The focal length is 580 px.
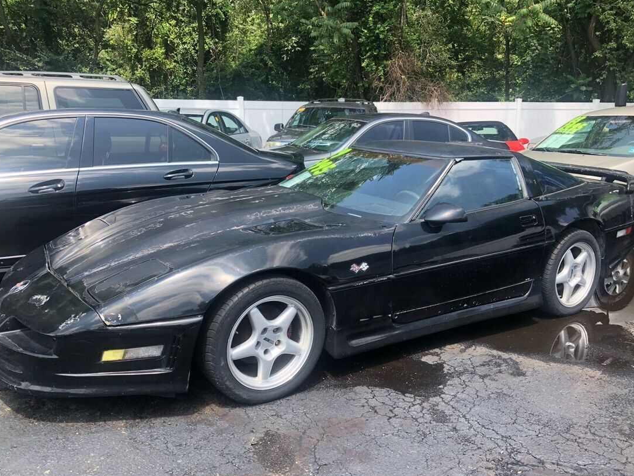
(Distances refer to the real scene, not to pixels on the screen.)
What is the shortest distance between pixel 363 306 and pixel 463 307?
870mm

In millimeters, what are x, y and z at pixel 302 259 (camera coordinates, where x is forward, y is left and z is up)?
(3247, 81, -118)

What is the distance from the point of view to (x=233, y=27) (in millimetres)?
24561

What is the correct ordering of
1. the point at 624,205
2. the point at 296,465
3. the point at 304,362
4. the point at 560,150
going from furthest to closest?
1. the point at 560,150
2. the point at 624,205
3. the point at 304,362
4. the point at 296,465

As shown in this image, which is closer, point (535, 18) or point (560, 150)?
point (560, 150)

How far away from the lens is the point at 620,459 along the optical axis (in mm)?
2810

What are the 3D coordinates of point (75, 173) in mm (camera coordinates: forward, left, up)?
(4811, 2020, 541)

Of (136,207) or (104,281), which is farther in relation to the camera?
(136,207)

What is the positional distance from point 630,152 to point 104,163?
19.4ft

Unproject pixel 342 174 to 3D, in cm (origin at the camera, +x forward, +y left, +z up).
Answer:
(445, -20, 49)

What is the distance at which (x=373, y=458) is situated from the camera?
276 centimetres

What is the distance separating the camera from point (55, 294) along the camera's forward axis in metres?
3.10

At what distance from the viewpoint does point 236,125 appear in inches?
520

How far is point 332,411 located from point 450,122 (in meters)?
6.65

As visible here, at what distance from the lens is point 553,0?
16.4 meters

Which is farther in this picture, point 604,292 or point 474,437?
point 604,292

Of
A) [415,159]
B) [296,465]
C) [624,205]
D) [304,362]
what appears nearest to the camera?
[296,465]

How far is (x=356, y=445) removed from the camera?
9.40 feet

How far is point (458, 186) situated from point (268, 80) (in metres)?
21.9

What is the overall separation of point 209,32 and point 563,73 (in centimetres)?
1473

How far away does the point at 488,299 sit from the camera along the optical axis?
4.08 meters

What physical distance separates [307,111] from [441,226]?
29.7ft

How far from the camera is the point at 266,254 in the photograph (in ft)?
10.4
